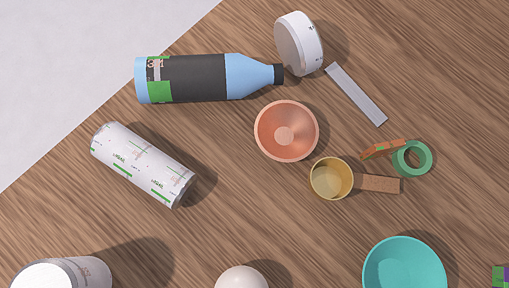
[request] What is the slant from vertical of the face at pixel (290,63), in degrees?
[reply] 0 degrees
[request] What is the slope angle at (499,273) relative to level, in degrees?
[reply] 90 degrees
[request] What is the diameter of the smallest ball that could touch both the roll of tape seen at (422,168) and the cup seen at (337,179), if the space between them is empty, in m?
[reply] 0.07 metres
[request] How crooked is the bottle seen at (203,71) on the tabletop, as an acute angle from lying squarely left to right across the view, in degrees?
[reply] 4 degrees
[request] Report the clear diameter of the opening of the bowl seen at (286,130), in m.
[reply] 0.08 metres
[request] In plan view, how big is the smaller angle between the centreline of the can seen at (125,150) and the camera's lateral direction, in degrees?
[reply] 33 degrees
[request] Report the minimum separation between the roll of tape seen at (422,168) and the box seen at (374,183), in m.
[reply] 0.01 metres
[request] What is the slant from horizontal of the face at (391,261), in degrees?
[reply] 1 degree
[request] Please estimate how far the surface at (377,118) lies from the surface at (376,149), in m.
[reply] 0.09 metres
